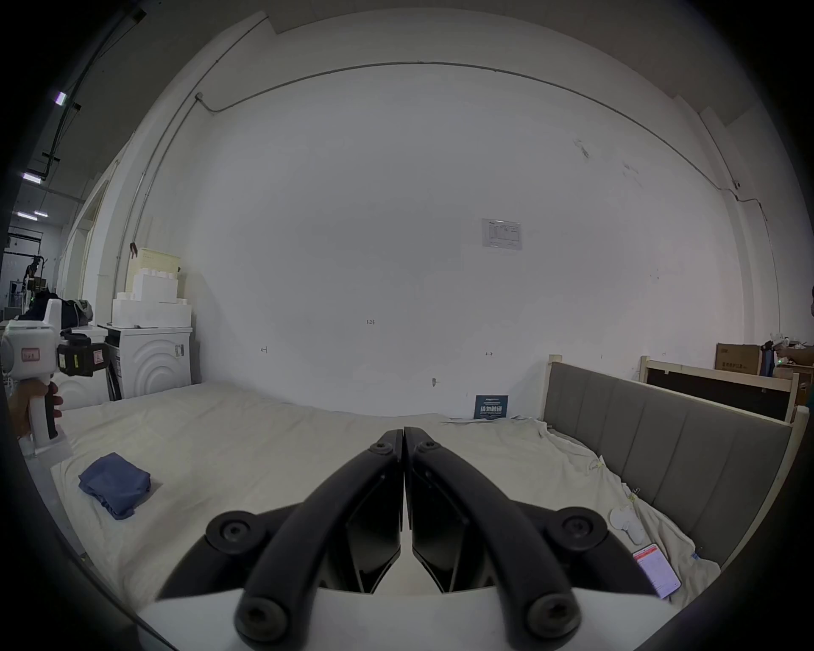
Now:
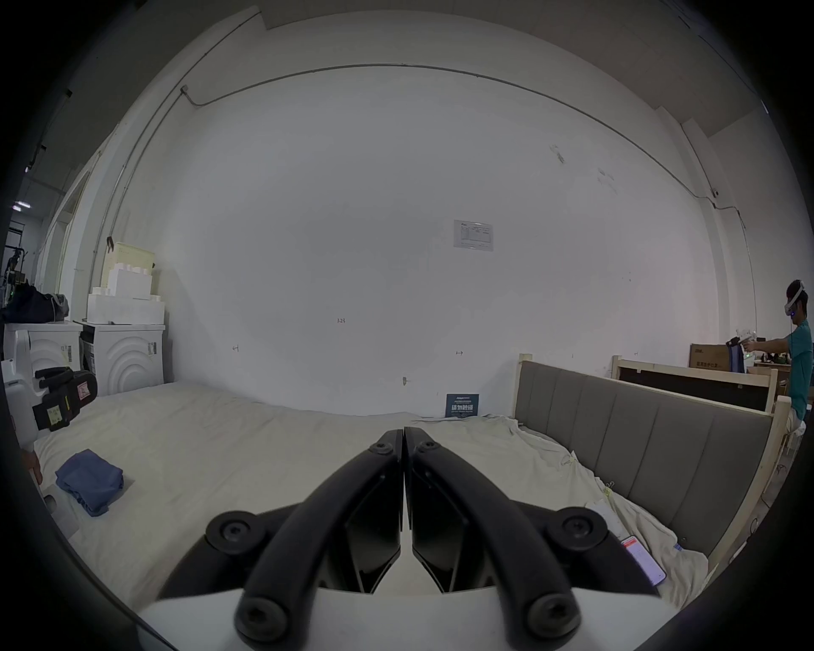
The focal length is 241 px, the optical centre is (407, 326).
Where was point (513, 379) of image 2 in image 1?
[543, 380]
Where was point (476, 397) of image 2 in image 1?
[505, 398]
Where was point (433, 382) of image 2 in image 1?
[462, 383]
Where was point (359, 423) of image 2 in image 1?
[388, 424]
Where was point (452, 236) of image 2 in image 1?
[481, 236]
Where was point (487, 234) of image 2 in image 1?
[515, 233]
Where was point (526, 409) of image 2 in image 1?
[555, 411]
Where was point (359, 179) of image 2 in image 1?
[384, 180]
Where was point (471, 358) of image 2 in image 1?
[501, 359]
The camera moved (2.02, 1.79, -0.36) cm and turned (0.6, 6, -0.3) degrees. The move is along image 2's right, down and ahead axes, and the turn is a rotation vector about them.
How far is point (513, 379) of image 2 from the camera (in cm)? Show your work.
In image 1: (543, 380)
Lens distortion: too large to triangulate
Depth ≈ 122.1 cm
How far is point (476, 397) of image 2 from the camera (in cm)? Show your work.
In image 1: (505, 398)
Lens distortion: small
Corrected for the turn = (505, 398) rotated by (-0.6, -6, 0.3) degrees = (477, 399)
Shift in y = 399 − 397 = 2 px, too small to triangulate
Depth ≈ 121.1 cm
